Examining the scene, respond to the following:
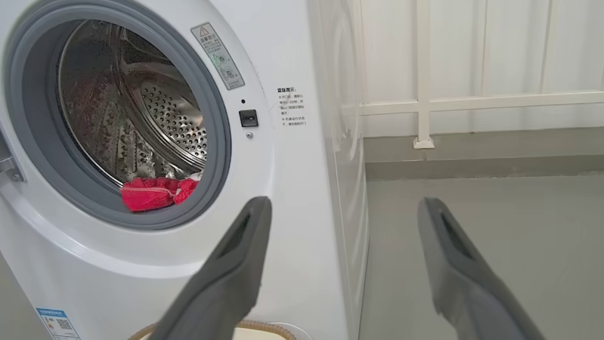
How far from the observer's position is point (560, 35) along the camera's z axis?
118.3 cm

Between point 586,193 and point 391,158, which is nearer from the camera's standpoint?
point 586,193

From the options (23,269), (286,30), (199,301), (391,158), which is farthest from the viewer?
(391,158)

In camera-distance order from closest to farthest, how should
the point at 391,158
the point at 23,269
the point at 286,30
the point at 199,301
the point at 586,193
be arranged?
the point at 199,301 → the point at 286,30 → the point at 23,269 → the point at 586,193 → the point at 391,158

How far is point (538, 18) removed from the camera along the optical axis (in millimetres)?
1202

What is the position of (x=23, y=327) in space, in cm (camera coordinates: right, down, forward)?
(-65.7, 37.3, 89.6)

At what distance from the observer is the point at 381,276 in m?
0.860

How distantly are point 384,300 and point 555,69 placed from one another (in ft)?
3.449

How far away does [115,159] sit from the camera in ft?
2.728

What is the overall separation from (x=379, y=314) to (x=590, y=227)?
61.8 centimetres

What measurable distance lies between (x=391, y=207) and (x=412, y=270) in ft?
1.022

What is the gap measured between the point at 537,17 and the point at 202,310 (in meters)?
1.502

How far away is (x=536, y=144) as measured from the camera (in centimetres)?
123.5

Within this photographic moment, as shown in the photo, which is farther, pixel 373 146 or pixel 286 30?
pixel 373 146

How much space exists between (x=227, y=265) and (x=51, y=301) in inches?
31.11

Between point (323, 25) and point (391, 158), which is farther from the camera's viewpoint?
point (391, 158)

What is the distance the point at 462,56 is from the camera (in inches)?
52.43

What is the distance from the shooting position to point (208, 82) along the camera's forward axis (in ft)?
1.545

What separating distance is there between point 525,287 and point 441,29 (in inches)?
37.66

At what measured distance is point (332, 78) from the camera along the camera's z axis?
1.678 ft

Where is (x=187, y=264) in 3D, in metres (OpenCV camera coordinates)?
(-0.183, 0.151, 0.602)

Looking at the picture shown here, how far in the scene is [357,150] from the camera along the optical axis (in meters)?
0.781

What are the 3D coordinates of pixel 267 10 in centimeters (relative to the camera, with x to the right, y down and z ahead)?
(-3.7, -17.1, 40.4)
